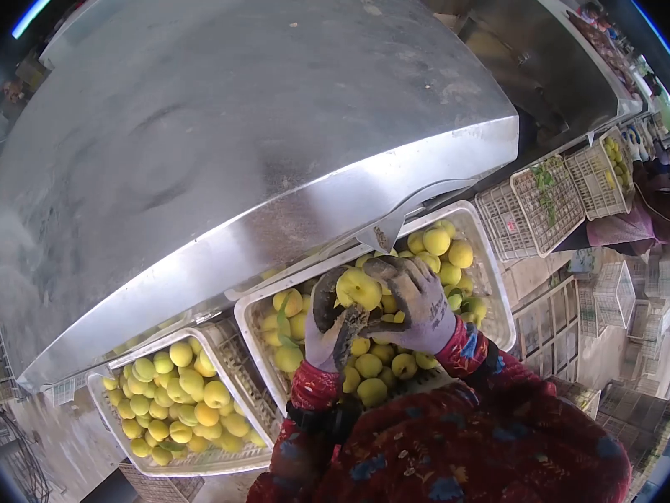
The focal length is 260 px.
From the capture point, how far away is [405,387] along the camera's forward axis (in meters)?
0.517

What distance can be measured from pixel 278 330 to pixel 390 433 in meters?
0.284

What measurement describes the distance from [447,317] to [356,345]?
1.035 feet

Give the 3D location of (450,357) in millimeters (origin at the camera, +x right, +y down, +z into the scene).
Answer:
(148, 133, 284)

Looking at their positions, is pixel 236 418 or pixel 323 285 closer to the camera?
pixel 323 285

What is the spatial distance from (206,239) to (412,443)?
1.017 feet

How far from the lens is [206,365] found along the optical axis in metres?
0.466

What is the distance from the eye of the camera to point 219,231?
0.153m

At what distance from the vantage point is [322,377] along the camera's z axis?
29.9cm

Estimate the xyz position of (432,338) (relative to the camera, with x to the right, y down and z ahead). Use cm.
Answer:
(11.7, 10.2, 27.9)

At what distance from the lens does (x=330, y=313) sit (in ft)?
1.083

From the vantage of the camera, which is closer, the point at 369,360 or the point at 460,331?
the point at 460,331

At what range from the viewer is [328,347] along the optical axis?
29.0 centimetres

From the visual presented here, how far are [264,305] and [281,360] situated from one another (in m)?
0.175

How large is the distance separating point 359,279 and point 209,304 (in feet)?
1.276

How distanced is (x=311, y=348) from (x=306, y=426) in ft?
0.394

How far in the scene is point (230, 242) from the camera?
0.159 meters

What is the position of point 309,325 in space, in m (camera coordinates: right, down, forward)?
(-0.032, 0.094, 0.317)

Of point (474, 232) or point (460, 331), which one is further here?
point (474, 232)

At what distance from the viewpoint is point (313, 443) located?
29.3 centimetres

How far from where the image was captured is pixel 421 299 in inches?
10.69
